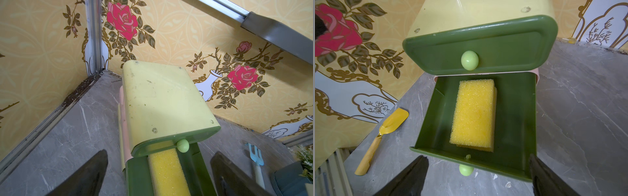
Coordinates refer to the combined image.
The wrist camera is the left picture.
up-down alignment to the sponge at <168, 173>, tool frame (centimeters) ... down 17.2
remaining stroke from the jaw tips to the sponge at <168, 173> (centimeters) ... 8.4
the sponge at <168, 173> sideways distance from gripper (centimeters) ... right 2.4
